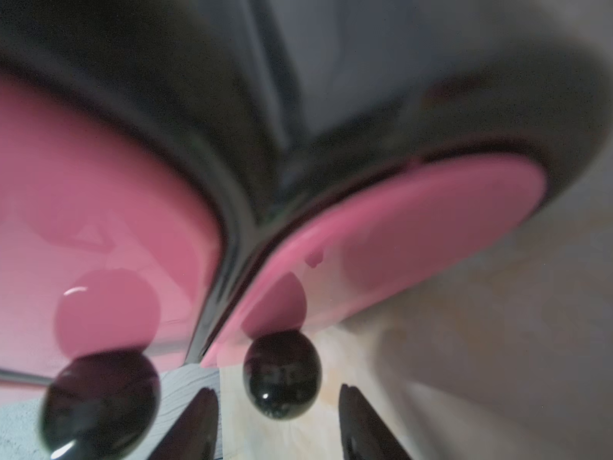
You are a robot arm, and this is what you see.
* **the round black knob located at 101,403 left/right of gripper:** left
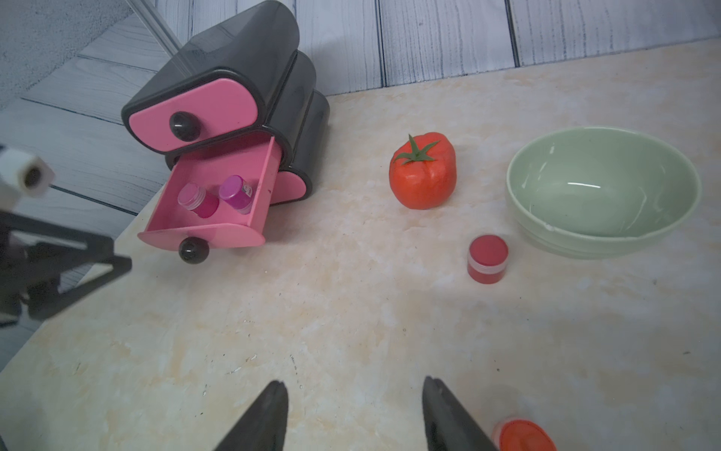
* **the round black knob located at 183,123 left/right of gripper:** left
